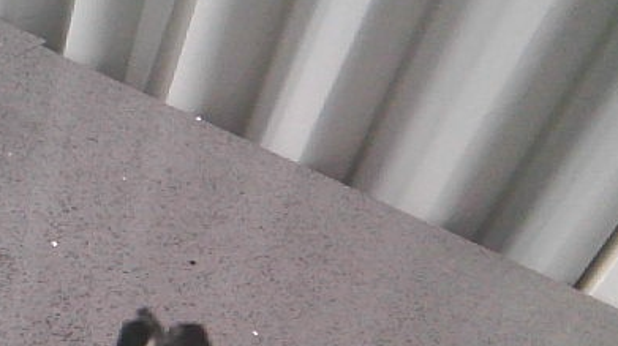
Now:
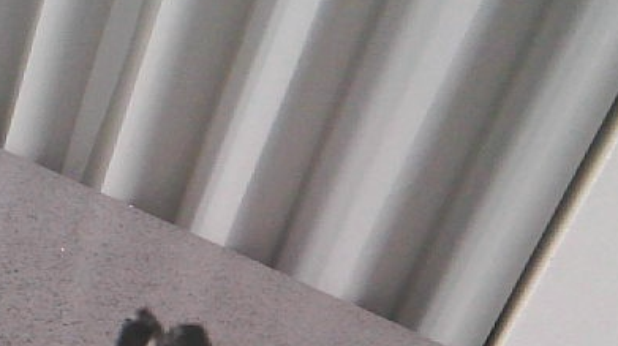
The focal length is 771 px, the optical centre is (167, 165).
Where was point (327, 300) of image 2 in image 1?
[411, 224]
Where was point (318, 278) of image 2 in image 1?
[402, 197]
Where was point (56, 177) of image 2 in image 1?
[118, 88]
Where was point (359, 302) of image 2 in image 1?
[446, 225]
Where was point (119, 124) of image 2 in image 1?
[184, 28]
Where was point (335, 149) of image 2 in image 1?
[427, 57]
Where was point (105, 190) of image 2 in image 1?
[170, 100]
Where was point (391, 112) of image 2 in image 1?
[495, 18]
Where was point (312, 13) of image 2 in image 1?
out of view
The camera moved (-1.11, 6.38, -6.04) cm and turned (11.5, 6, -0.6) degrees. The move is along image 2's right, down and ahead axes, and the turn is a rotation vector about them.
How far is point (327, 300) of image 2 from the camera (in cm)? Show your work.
In image 1: (411, 224)
Lens distortion: small
With the camera's turn undone = (411, 224) rotated by (-11.5, -6, 0.6) degrees = (330, 383)
Shift in y = 383 - 300 = 83 px
Pixels from centre = 383 - 165 = 218 px
Depth = (focal length * move down - pixels from centre * move ahead) / shift = (771 * 6.38 - 218 * (-6.04)) / 83 = (4918.98 - (-1316.72)) / 83 = 6235.7 / 83 = 75.1 cm
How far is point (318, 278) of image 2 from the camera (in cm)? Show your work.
In image 1: (402, 197)
Lens distortion: small
With the camera's turn undone = (402, 197) rotated by (-11.5, -6, 0.6) degrees = (320, 355)
Shift in y = 355 - 278 = 77 px
Pixels from centre = 355 - 165 = 190 px
Depth = (focal length * move down - pixels from centre * move ahead) / shift = (771 * 6.38 - 190 * (-6.04)) / 77 = (4918.98 - (-1147.6)) / 77 = 6066.58 / 77 = 78.8 cm
